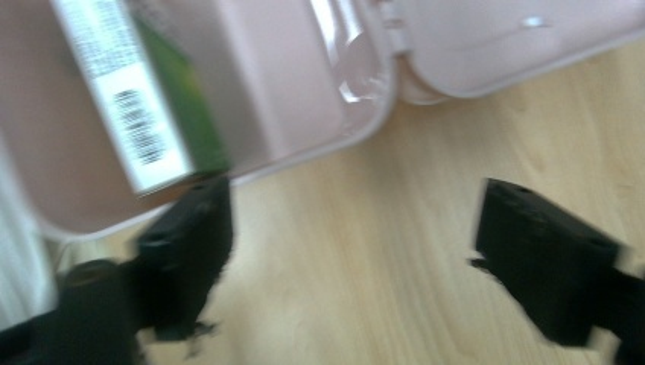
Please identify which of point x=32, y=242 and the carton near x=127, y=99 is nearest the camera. Of the carton near x=127, y=99 and point x=32, y=242, the one nearer the lens is the carton near x=127, y=99.
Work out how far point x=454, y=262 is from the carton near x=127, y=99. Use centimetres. Straight-line distance, point x=454, y=262 to the carton near x=127, y=99: 25.1 cm.
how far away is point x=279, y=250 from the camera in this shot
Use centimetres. From where the picture was taken, point x=279, y=250 is about 26.3 cm away.
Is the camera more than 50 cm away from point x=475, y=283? nope
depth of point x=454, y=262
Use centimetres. The z-distance from the camera to point x=454, y=262 is 26.7 cm.
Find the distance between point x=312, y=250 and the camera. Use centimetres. Relative to the camera, point x=312, y=250 sits at a depth of 26.4 cm.
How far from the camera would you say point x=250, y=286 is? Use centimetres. Point x=250, y=286 has a depth from the camera of 26.5 cm.
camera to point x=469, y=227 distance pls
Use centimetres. Point x=469, y=227 has a depth from the camera of 26.5 cm.
